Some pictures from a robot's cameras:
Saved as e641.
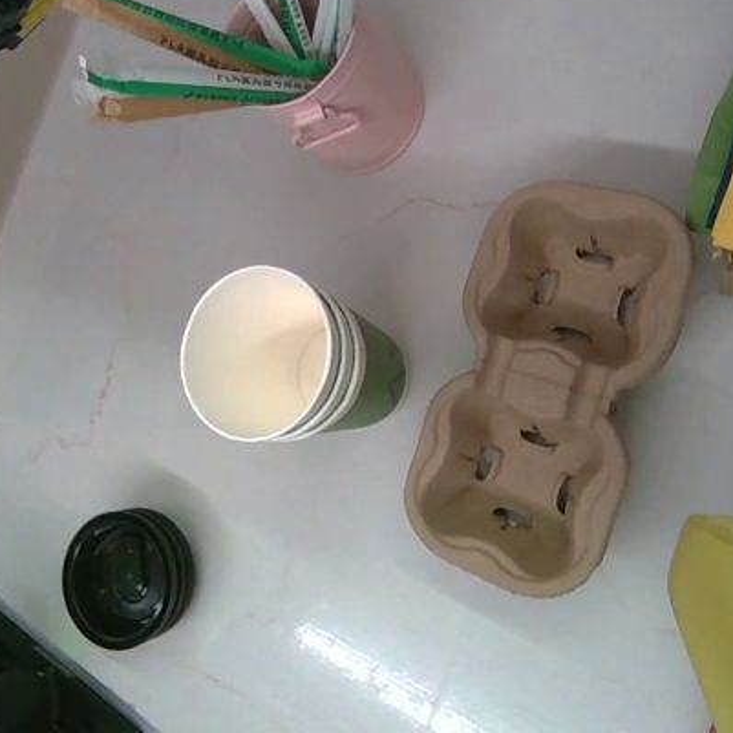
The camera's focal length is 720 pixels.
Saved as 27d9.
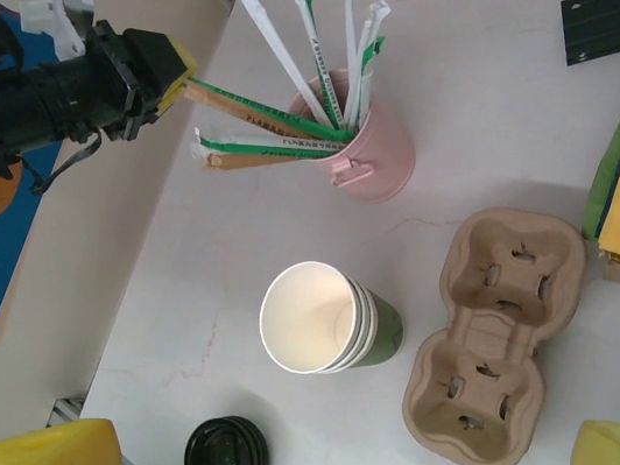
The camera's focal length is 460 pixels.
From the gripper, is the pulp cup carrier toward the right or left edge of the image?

right

